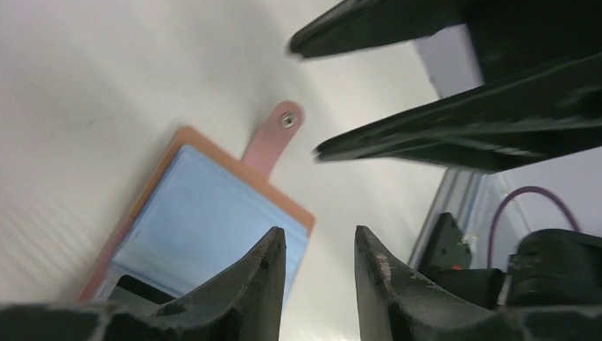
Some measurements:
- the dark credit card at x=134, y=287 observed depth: 6.8 in.
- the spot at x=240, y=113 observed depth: 9.7 in.
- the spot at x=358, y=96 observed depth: 13.4 in.
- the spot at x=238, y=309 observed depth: 2.8 in.
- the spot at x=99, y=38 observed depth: 7.7 in.
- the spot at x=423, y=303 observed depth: 2.8 in.
